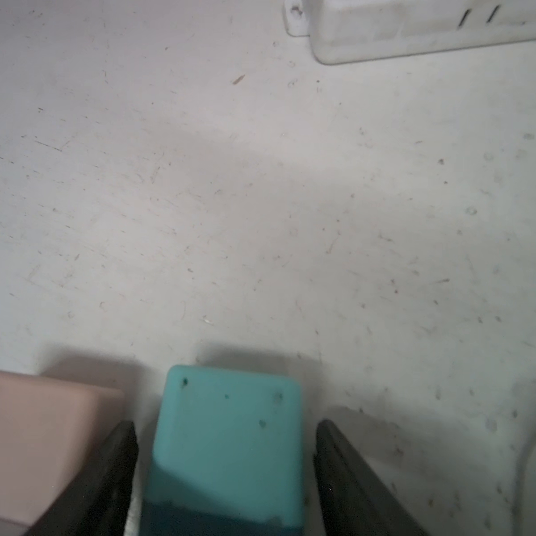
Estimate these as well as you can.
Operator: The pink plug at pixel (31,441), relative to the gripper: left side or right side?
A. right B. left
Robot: B
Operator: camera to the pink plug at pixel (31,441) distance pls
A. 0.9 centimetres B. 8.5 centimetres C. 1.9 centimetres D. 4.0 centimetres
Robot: B
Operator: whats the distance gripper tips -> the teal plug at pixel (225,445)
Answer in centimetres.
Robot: 1.9 centimetres
